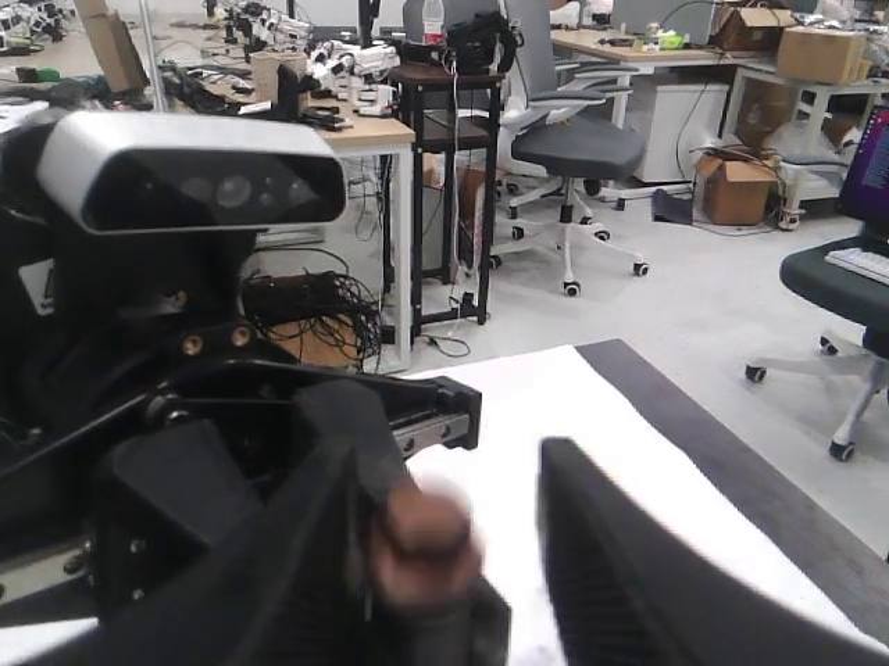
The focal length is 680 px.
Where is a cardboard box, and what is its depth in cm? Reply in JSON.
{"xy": [813, 54], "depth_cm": 296.6}
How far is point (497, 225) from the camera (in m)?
3.230
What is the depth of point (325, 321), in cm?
203.6
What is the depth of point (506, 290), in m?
2.679
